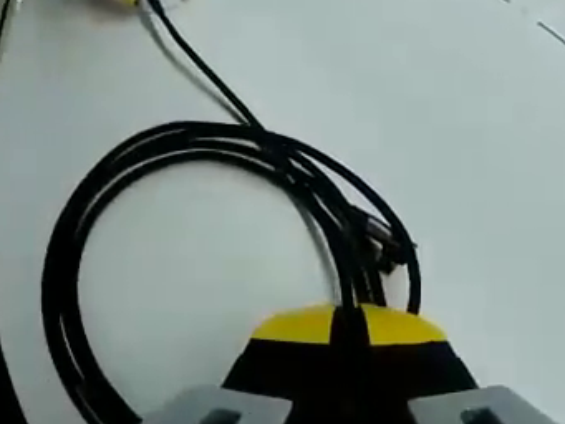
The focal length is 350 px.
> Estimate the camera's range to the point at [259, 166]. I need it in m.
It's 0.172 m away.
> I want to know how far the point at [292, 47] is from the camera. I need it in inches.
9.0 in.
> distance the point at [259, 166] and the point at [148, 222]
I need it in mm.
Best guess: 61 mm.
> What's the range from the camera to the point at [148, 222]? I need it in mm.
154 mm, roughly.
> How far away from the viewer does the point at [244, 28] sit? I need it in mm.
It's roughly 237 mm from the lens.
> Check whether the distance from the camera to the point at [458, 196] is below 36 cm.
yes
